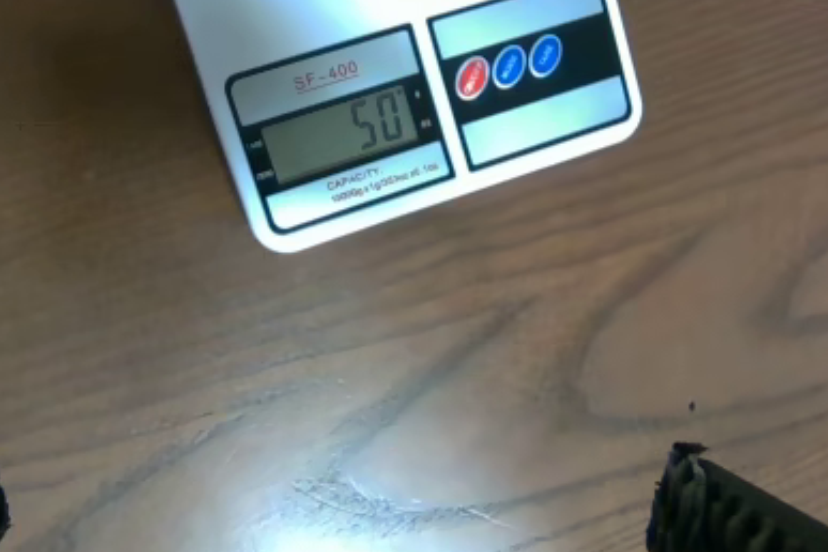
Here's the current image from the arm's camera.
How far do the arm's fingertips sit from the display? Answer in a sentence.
Distance from the claw tips to the display is estimated at 0.162 meters.

